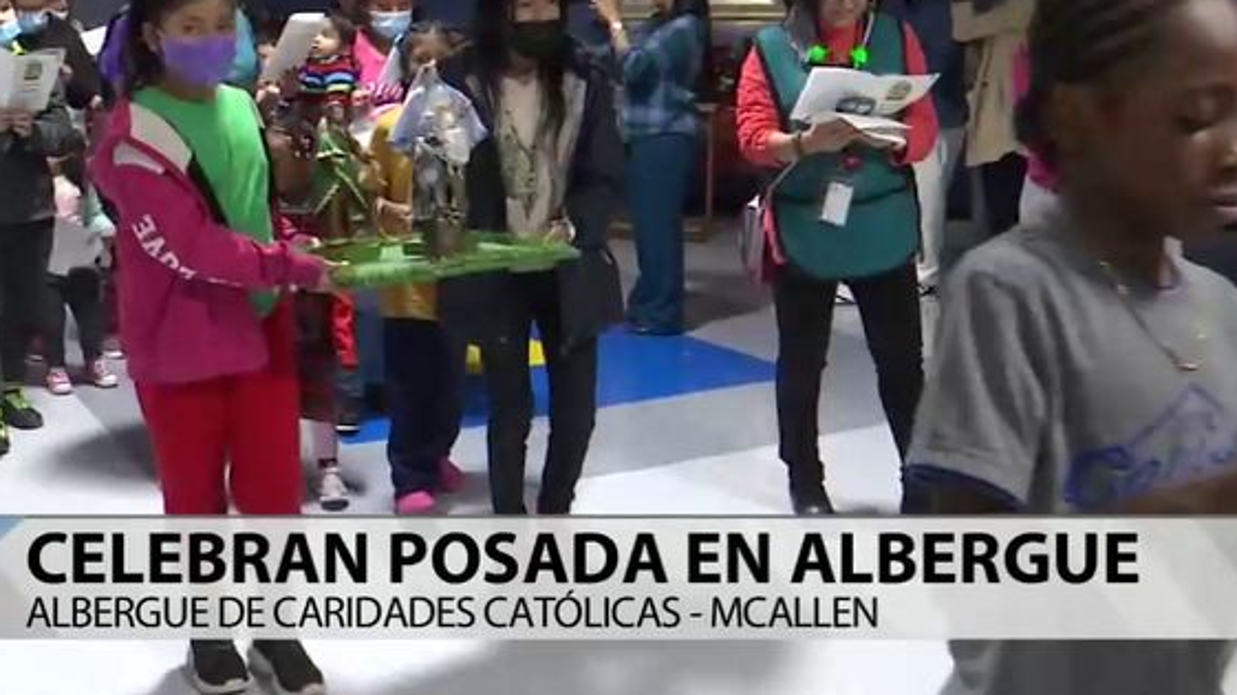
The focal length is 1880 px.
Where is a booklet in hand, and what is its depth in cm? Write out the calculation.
Location: (858, 95)
Opposite edges: (797, 100), (938, 80)
Size in the image = √((938 − 797)² + (100 − 80)²) = 142 px
Physical size ≈ 31.2 cm
Depth = focal length × physical size ÷ size in the image = 1880 × 31.2 ÷ 142 = 413.1 cm
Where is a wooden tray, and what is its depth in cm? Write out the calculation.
Location: (426, 270)
Opposite edges: (323, 257), (578, 254)
Size in the image = √((578 − 323)² + (257 − 254)²) = 255 px
Physical size ≈ 62.1 cm
Depth = focal length × physical size ÷ size in the image = 1880 × 62.1 ÷ 255 = 457.8 cm
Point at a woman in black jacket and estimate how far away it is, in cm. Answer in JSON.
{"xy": [539, 199], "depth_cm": 472.0}
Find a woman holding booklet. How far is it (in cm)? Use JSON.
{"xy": [838, 184], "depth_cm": 429.3}
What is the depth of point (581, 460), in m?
4.429
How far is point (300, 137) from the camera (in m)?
4.609
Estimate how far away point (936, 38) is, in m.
3.993
